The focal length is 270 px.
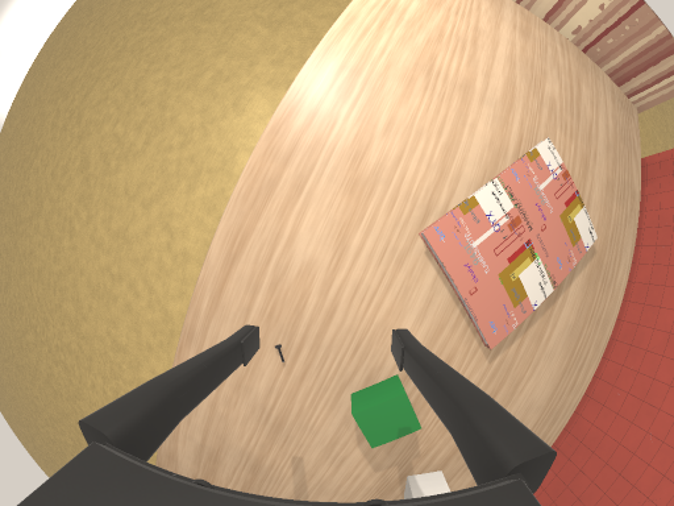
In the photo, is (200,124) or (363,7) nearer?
(363,7)

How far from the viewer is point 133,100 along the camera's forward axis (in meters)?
1.034

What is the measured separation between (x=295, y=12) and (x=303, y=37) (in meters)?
0.226

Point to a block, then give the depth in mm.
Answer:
(385, 411), 224 mm

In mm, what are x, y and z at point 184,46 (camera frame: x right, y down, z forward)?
(-849, -1151, 1024)

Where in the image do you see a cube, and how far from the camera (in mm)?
[425, 485], 241 mm

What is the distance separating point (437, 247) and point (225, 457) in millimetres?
378

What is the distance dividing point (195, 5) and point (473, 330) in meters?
2.093

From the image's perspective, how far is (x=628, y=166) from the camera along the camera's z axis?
0.823 feet

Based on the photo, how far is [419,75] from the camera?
260 mm

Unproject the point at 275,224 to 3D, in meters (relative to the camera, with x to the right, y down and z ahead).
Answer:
(-0.062, -0.028, 0.266)

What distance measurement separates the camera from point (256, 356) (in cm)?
26.8

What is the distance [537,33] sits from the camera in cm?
25.3

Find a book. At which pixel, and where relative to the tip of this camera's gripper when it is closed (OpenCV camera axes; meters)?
(512,241), offset (0.194, -0.066, 0.083)

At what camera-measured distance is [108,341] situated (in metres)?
1.050

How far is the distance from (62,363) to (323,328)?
2.193m

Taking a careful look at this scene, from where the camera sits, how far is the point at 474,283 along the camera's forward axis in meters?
0.245

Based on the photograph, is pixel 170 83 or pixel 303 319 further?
pixel 170 83

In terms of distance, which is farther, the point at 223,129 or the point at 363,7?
the point at 223,129

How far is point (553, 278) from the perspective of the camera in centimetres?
24.3
